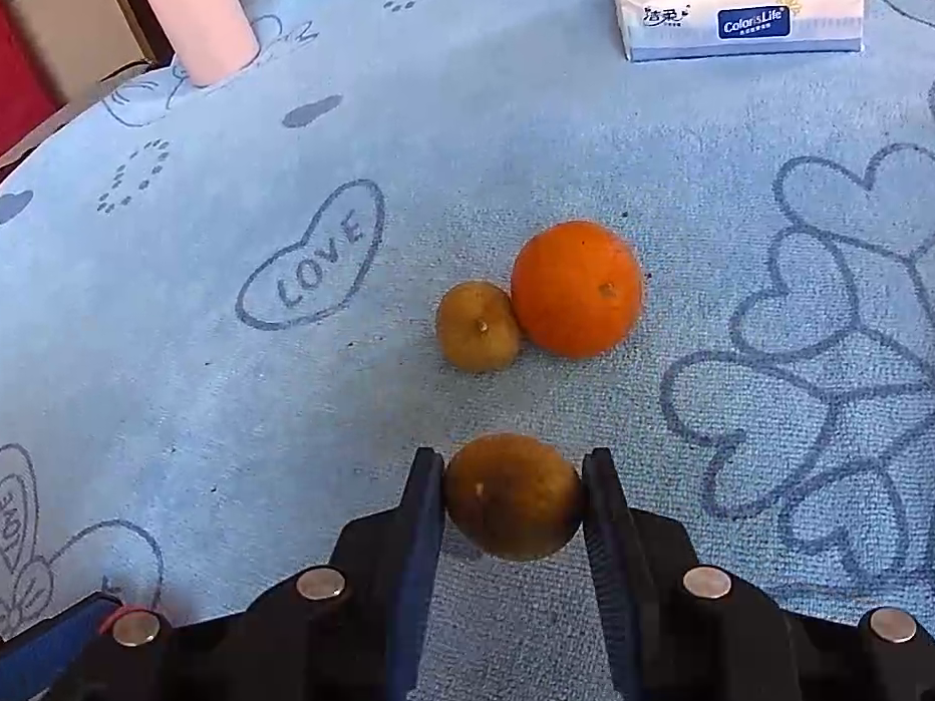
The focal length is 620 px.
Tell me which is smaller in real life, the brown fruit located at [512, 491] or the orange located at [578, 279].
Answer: the brown fruit
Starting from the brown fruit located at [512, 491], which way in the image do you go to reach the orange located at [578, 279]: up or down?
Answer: up
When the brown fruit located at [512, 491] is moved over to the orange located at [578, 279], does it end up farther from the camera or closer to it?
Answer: farther
